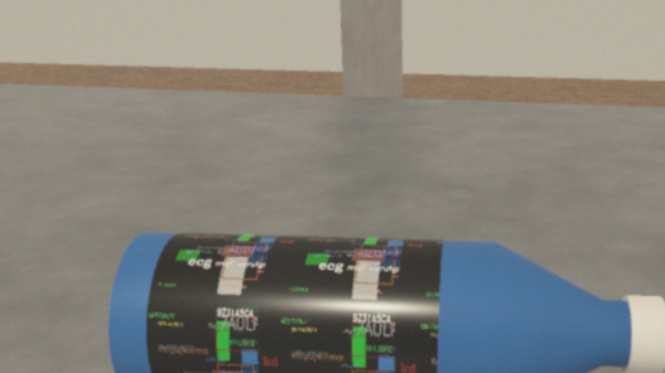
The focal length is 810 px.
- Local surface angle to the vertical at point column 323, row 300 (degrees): 42
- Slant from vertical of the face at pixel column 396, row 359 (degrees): 6
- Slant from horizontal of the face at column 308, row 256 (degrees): 16
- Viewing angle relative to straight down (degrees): 72
